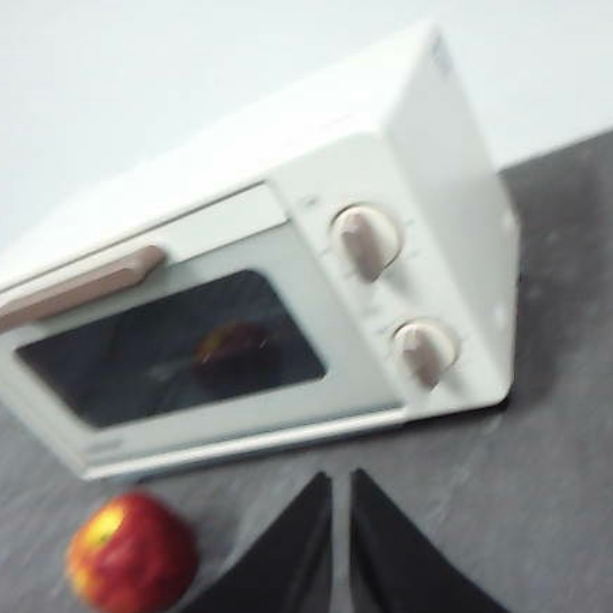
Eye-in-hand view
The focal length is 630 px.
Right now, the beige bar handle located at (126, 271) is 25 cm from the gripper tips.
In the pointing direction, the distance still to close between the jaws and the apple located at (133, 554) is 20 cm.
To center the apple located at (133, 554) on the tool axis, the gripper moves 12 cm left and 18 cm down.
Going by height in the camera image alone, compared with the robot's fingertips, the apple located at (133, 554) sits lower.
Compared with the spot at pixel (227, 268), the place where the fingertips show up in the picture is lower.
